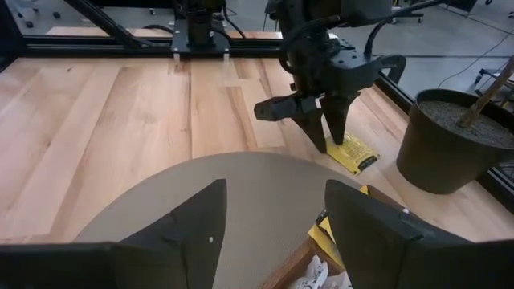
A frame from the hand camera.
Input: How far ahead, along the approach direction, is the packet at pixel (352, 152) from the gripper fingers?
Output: About 0.254 metres
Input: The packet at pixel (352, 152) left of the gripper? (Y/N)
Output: N
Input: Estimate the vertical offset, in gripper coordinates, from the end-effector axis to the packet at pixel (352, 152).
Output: 0.086 metres down
